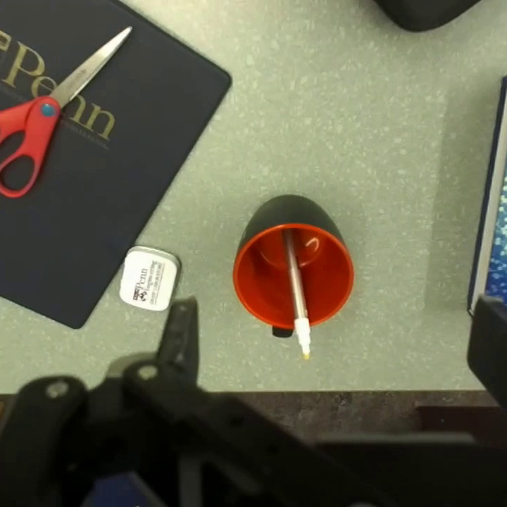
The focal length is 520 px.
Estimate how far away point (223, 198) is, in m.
0.451
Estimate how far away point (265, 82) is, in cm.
40.5
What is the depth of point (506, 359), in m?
0.140
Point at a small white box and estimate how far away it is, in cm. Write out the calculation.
Location: (150, 265)
Edge pixels: (122, 272), (175, 285)
Apparent span = sqrt((175 - 122)**2 + (285 - 272)**2) = 55 px
Real span ~ 5.0 cm
Distance = focal length * real span / apparent span = 520 * 5.0 / 55 = 47.3 cm
